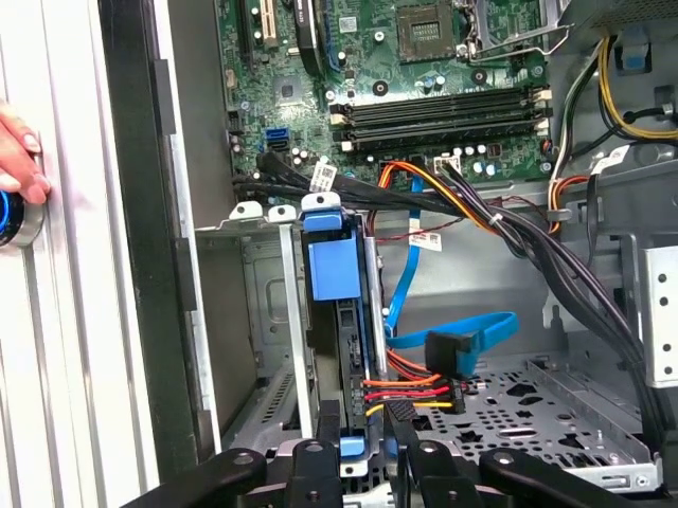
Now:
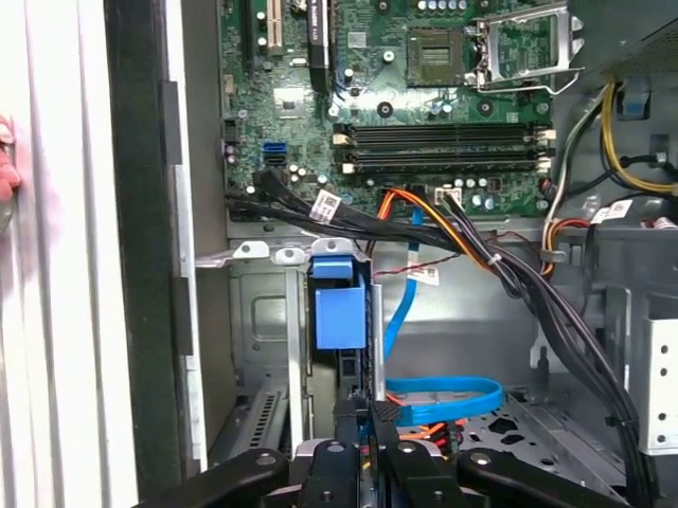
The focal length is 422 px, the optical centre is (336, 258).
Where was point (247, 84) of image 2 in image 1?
[247, 77]
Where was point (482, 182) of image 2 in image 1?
[481, 149]
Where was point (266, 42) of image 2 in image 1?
[261, 35]
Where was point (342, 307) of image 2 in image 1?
[335, 258]
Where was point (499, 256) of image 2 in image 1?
[500, 215]
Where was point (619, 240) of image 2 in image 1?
[619, 186]
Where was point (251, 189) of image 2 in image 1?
[257, 175]
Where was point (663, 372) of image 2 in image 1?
[663, 301]
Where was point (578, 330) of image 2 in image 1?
[585, 281]
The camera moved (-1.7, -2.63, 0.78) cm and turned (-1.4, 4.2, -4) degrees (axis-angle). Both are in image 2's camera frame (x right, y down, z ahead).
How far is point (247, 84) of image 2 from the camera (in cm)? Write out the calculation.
Match in image 1: (247, 77)
Lens distortion: small
Without the rotation = (247, 77) rotated by (1.4, -4.2, 4) degrees = (227, 54)
Shift in y = 54 - 84 = -30 px
Pixels from centre = 54 - 258 = -204 px
Depth = (focal length * move down - pixels from centre * move ahead) / shift = (422 * (-2.63) - (-204) * 0.78) / (-30) = (-1109.86 - (-159.12)) / (-30) = -950.74 / (-30) = 31.7 cm
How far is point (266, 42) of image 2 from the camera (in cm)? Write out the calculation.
Match in image 1: (261, 35)
Lens distortion: small
Without the rotation = (261, 35) rotated by (1.4, -4.2, 4) degrees = (244, 12)
Shift in y = 12 - 42 = -30 px
Pixels from centre = 12 - 258 = -246 px
Depth = (focal length * move down - pixels from centre * move ahead) / shift = (422 * (-2.63) - (-246) * 0.78) / (-30) = (-1109.86 - (-191.88)) / (-30) = -917.98 / (-30) = 30.6 cm
